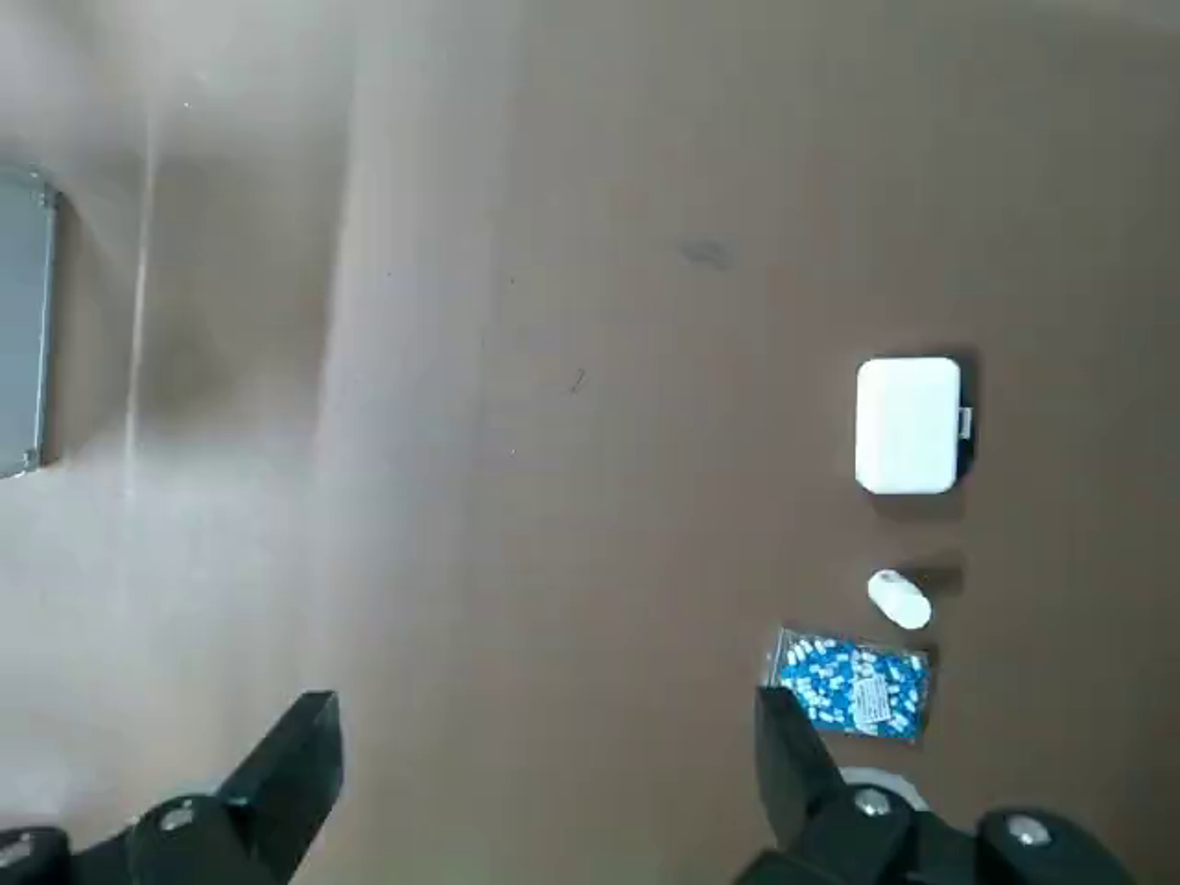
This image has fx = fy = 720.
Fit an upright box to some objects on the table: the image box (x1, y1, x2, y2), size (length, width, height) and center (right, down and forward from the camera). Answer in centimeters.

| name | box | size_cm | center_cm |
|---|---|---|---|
| white round object | [867, 570, 933, 631] | [3.2, 3.2, 5.6] | [25.2, 12.8, 58.5] |

